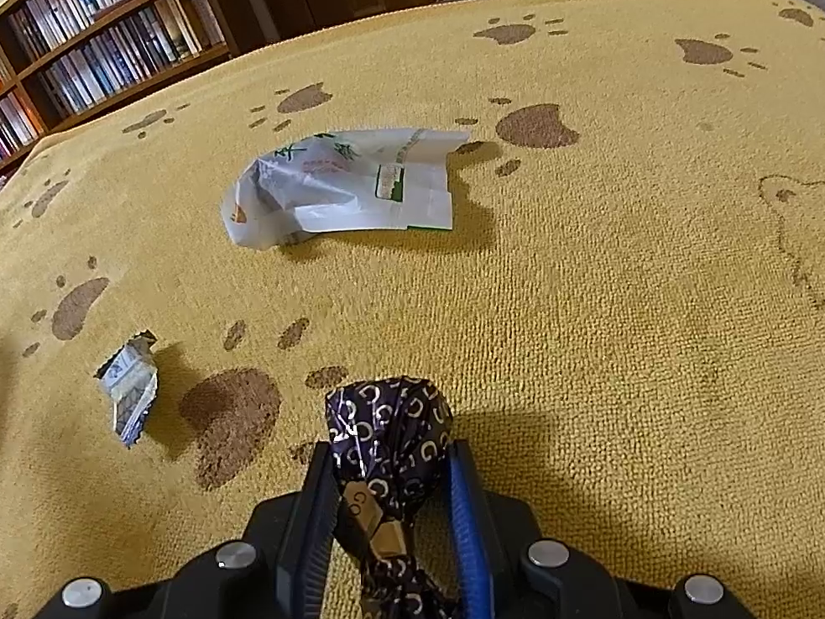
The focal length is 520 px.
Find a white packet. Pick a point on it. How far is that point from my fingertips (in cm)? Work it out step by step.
Where the fingertips would meet: pixel (394, 466), depth ≈ 12.9 cm
White packet: pixel (383, 178), depth ≈ 19.0 cm
Forward = object depth − fingertip depth = 19.0 − 12.9 = 6.1 cm
Right of the fingertips ≈ -0.4 cm
Down from the fingertips ≈ -9.1 cm
Total distance = √(forward² + right² + down²) = √(6.1² + (-0.4)² + (-9.1)²) = 11.0 cm
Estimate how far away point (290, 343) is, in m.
0.18
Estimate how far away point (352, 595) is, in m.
0.12
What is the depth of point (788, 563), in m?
0.08
